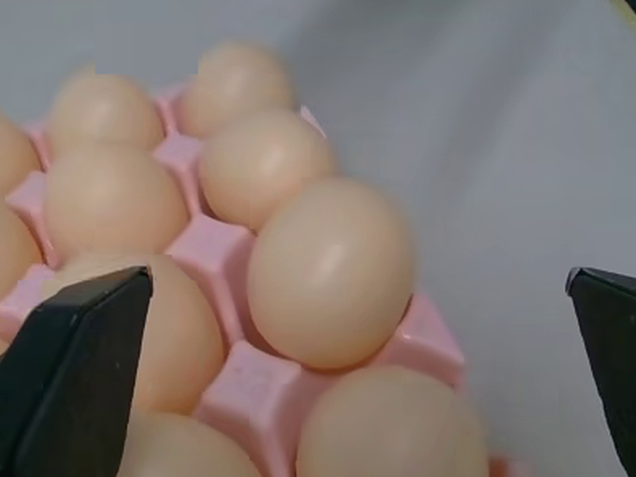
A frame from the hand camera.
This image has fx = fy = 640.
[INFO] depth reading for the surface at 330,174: 173 mm
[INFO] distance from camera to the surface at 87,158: 174 mm
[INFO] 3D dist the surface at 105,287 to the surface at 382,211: 78 mm
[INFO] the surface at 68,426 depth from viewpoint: 68 mm
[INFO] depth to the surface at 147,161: 182 mm
